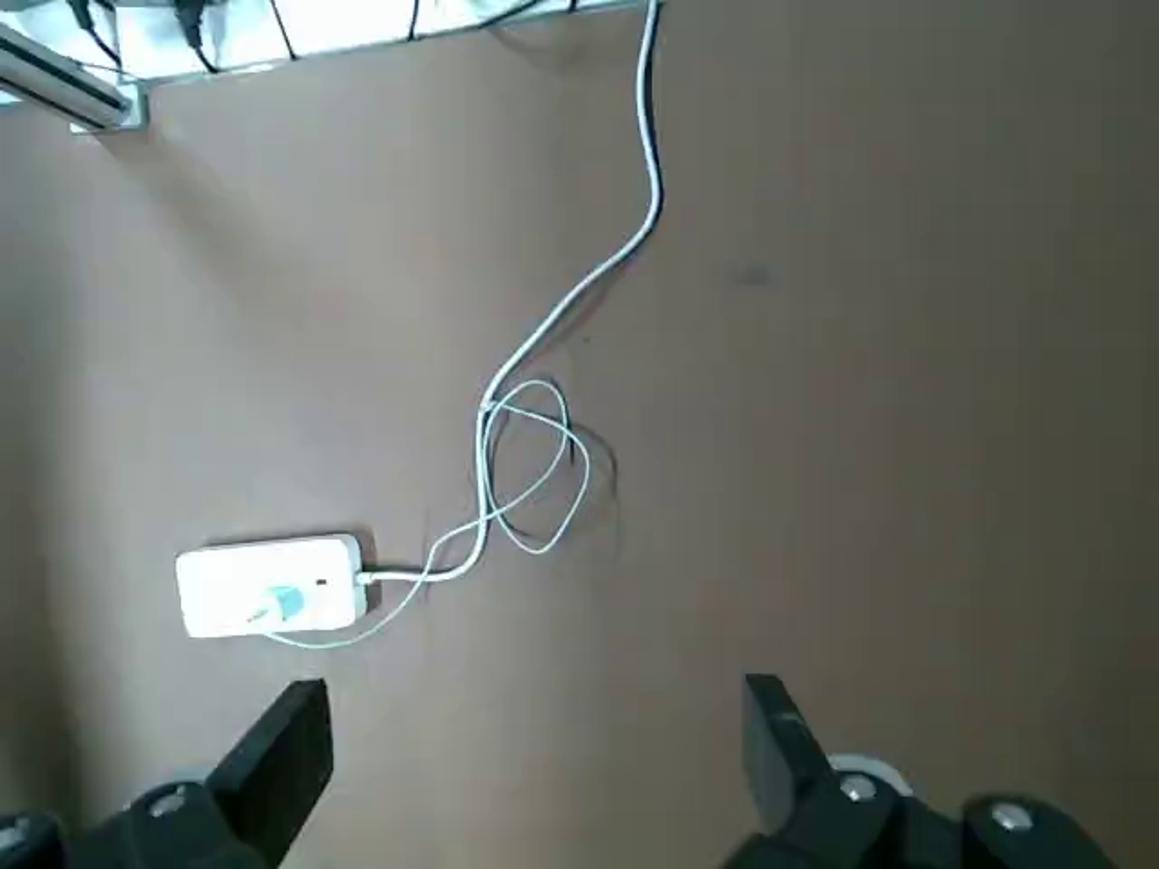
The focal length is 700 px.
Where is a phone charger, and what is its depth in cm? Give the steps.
Location: (276, 587)
Edges: (267, 542), (275, 633)
Size in the image = sqrt((275 - 267)^2 + (633 - 542)^2) = 91 px
Real size ≈ 8.9 cm
Depth = focal length * real size / size in the image = 700 * 8.9 / 91 = 68.5 cm
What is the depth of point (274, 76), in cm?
68.4
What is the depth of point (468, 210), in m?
0.669
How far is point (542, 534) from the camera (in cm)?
67.9
